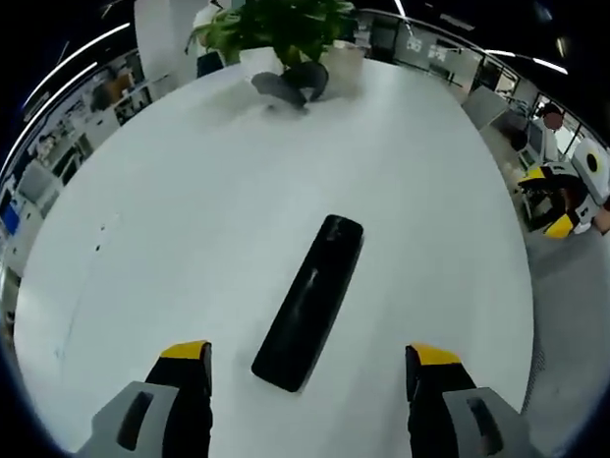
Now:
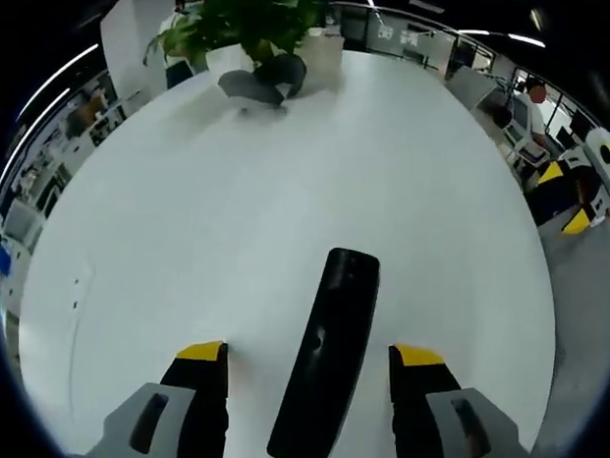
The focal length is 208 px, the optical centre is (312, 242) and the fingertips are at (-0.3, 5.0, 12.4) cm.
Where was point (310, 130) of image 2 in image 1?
[327, 130]
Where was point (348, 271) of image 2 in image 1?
[338, 230]
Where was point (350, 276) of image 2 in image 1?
[339, 234]
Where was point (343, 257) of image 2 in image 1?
[337, 222]
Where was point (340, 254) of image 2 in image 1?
[335, 220]
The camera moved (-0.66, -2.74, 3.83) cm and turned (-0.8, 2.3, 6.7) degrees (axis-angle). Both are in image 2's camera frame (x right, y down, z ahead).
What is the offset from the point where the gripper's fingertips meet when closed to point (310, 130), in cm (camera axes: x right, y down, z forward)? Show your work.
In image 1: (327, 130)
Lens distortion: too large to triangulate
Depth by eye ≈ 24.9 cm
Right of the camera ≈ -0.2 cm
Down from the camera ≈ -14.9 cm
From the fingertips = (right, down, depth) − fingertips = (-0.2, -14.9, 24.9) − (-0.3, 5.0, 12.4) = (0.1, -19.9, 12.5) cm
Between the fingers? no
